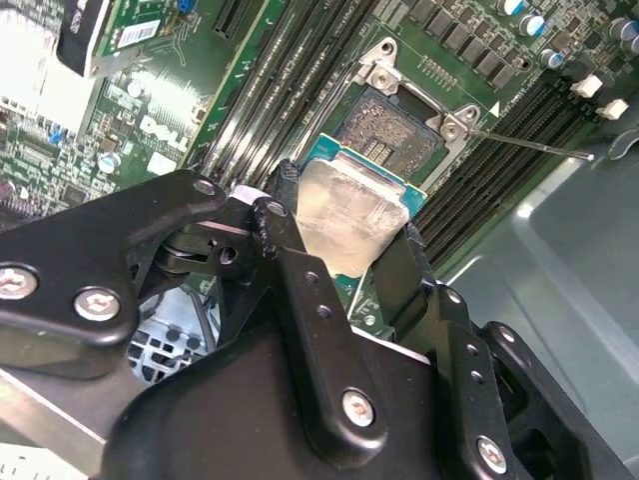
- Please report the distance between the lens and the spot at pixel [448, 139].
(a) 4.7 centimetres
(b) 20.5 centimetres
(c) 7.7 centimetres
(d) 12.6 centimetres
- b
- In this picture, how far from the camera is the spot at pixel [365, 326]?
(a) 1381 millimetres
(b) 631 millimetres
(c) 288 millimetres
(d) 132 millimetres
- c
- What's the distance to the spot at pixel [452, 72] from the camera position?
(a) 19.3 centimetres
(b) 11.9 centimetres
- a
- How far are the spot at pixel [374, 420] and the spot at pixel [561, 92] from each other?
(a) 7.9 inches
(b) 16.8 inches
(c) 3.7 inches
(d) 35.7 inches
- a
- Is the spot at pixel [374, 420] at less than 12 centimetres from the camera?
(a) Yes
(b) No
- a
